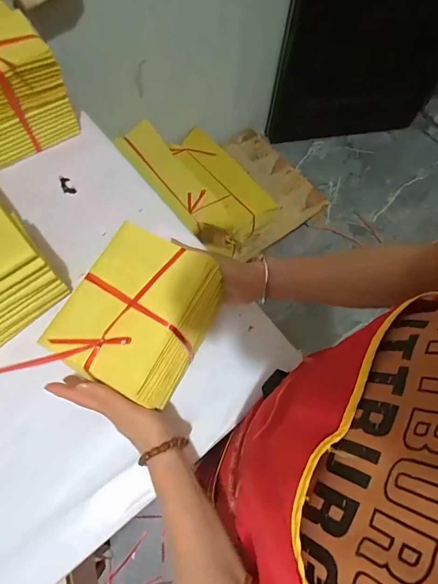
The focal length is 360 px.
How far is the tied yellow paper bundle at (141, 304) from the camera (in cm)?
38.7
